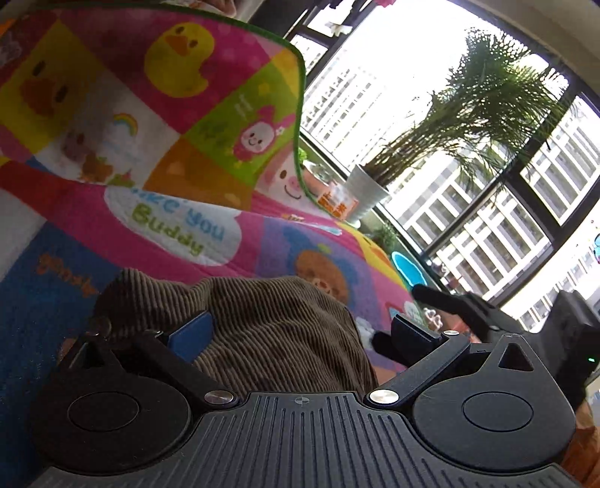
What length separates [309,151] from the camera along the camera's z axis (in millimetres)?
2390

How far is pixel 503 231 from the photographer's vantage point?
1667 millimetres

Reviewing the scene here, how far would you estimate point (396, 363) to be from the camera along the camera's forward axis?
308mm

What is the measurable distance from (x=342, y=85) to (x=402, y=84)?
57.9cm

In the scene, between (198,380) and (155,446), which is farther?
(198,380)

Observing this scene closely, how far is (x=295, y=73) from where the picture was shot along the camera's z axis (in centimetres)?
43.3

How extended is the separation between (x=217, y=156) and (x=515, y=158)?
1966 millimetres

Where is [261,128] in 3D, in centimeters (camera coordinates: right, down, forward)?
(-7.2, -22.5, 48.8)

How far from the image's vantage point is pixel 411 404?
0.203ft

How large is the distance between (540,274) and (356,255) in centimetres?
200.1

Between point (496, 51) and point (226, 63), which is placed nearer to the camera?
point (226, 63)

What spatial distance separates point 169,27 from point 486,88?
1.937m

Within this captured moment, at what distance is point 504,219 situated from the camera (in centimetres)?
165.4

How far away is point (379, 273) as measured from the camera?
0.456 meters

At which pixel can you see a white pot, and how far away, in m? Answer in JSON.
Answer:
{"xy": [369, 189], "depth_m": 1.744}

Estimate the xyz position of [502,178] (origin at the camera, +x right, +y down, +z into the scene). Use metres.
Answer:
(1.416, -0.493, 1.548)

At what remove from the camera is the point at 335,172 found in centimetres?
225.7

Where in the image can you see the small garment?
(270, 330)

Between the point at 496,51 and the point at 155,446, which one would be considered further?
the point at 496,51
